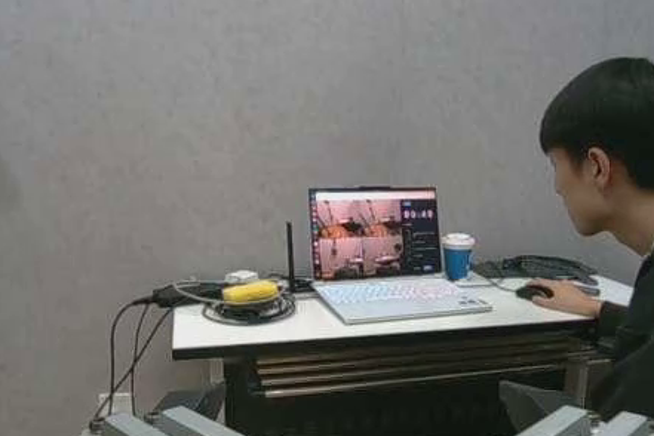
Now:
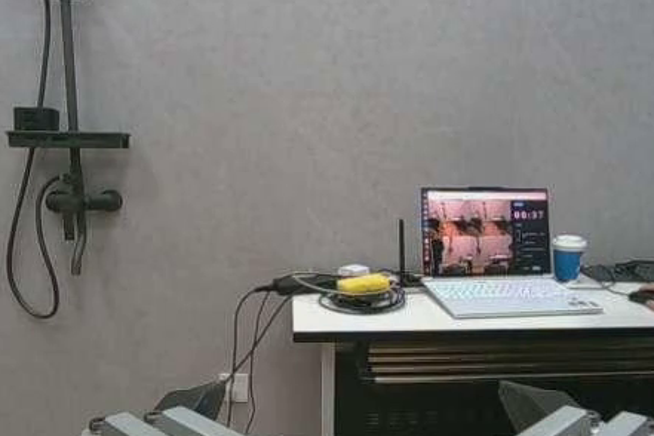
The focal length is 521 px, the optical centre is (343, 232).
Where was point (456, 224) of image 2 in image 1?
[344, 226]
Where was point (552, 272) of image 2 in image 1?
[443, 271]
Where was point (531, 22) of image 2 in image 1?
[415, 21]
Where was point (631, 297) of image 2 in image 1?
[518, 293]
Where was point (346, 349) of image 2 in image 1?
[234, 362]
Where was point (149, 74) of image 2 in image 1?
[0, 66]
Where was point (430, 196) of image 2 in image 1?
[318, 197]
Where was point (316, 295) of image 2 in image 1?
[200, 306]
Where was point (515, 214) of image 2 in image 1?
[405, 213]
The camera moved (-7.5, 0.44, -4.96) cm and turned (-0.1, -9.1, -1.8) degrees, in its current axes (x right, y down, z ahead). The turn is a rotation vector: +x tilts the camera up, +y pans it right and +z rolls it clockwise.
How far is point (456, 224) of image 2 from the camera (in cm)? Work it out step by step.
Same point in image 1: (344, 226)
Lens distortion: small
With the camera's turn undone = (344, 226) rotated by (0.1, 9.1, 1.8) degrees = (428, 226)
Disparity in x = 428 − 456 = -28 px
Pixels from centre = 428 − 343 = 85 px
Depth = (focal length × move right − pixels from centre × move ahead) / disparity = (521 × (-7.5) − 85 × (-4.96)) / (-28) = (-3907.5 − (-421.6)) / (-28) = -3485.9 / (-28) = 124.5 cm
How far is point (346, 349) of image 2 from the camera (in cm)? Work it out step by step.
Same point in image 1: (234, 362)
Lens distortion: small
With the camera's turn undone = (234, 362) rotated by (0.1, 9.1, 1.8) degrees = (314, 356)
Disparity in x = 314 − 346 = -32 px
Pixels from centre = 314 − 343 = -29 px
Depth = (focal length × move right − pixels from centre × move ahead) / disparity = (521 × (-7.5) − (-29) × (-4.96)) / (-32) = (-3907.5 − 143.84) / (-32) = -4051.34 / (-32) = 126.6 cm
